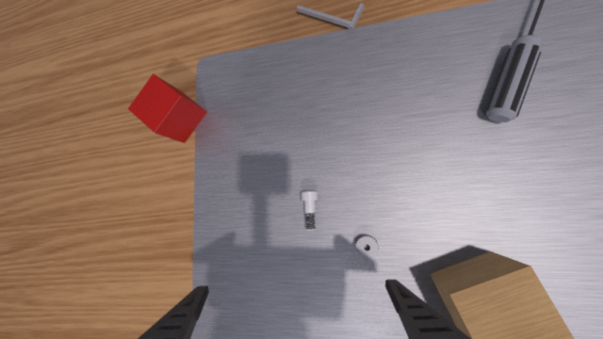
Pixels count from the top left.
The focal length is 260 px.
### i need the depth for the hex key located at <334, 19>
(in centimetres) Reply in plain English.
Approximately 26.2 cm.

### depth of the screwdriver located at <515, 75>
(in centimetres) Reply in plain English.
Its depth is about 20.3 cm.

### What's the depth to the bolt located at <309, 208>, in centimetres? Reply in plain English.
Depth: 23.5 cm.

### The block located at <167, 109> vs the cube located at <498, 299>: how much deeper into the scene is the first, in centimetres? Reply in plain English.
Estimated 8.7 cm.

